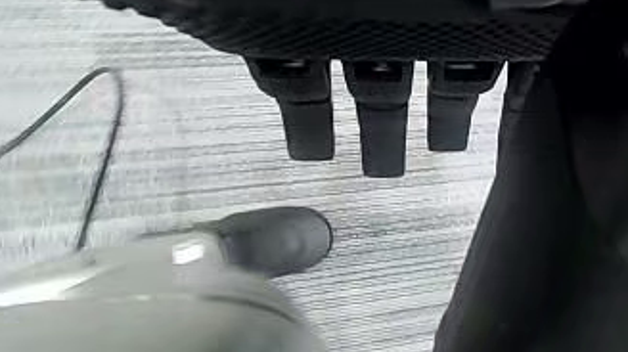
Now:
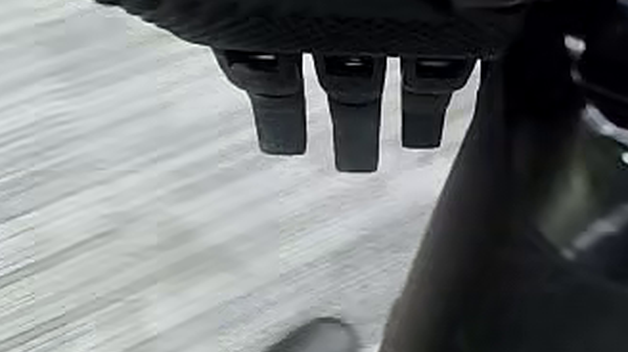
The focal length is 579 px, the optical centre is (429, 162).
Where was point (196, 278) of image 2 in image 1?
out of view
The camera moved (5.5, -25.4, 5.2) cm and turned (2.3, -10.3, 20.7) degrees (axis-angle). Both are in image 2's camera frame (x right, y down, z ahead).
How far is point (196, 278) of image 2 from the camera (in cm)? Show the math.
Match in image 1: out of view, so can't triangulate
Depth ≈ 59.7 cm
